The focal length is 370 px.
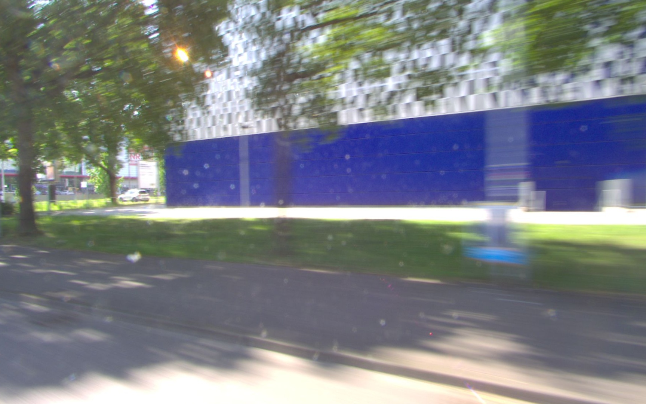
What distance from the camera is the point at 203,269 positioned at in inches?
284

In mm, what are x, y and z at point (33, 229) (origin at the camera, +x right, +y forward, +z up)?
(-9746, 12230, -887)

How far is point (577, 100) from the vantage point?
764 centimetres

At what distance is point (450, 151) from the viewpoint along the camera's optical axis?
19.8 meters

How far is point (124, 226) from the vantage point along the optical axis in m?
14.7

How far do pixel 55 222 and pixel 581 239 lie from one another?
64.8 feet

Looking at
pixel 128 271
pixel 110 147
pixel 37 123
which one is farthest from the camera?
pixel 110 147

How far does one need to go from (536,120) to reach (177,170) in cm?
2389

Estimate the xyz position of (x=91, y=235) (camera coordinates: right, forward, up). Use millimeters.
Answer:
(-7666, 12024, -1047)

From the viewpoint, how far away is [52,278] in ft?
21.8

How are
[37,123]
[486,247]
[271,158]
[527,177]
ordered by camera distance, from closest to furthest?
[486,247] → [37,123] → [527,177] → [271,158]

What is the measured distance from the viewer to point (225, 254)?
28.8 ft

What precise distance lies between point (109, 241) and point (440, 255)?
9426mm

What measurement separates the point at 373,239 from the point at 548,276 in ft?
15.3

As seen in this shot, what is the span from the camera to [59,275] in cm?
692

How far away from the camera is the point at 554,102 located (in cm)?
775

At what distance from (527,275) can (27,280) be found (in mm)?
8728

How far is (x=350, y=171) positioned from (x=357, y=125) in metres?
2.61

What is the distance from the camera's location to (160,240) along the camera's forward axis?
11.1 meters

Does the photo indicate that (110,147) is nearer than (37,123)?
No

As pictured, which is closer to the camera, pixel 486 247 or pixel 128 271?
pixel 486 247

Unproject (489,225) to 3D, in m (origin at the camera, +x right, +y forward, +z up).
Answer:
(2.55, 5.66, -0.34)

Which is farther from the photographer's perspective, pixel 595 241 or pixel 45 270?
pixel 595 241
